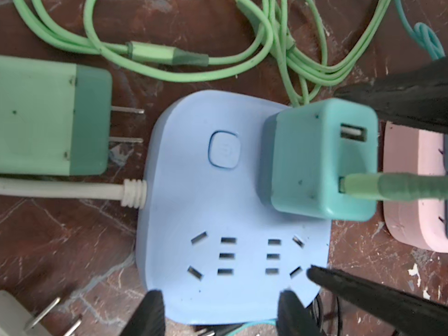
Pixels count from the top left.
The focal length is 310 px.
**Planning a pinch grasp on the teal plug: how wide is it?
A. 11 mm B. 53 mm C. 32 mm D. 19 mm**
B

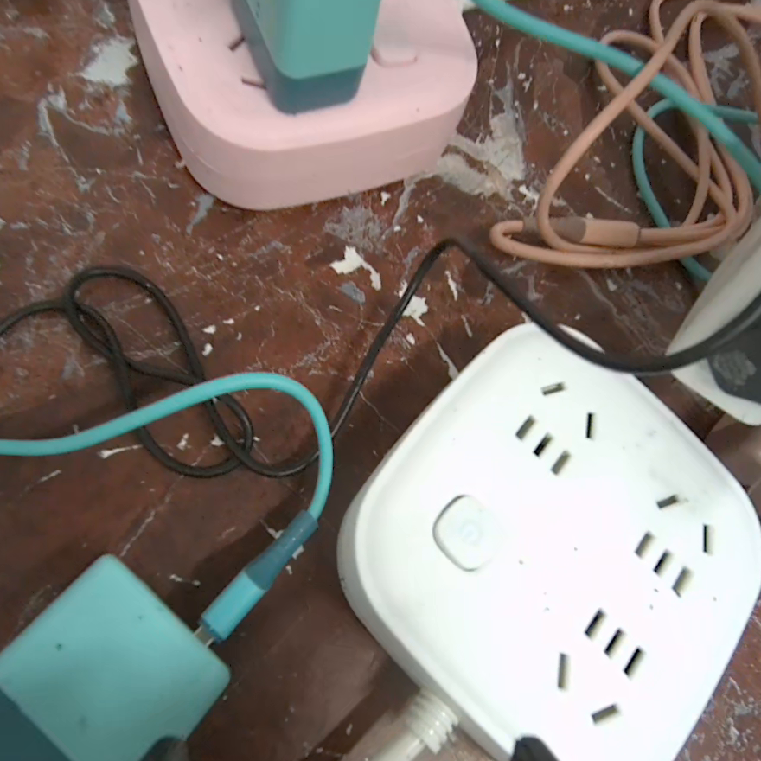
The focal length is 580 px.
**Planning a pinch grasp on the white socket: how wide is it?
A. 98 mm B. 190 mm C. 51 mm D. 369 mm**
A

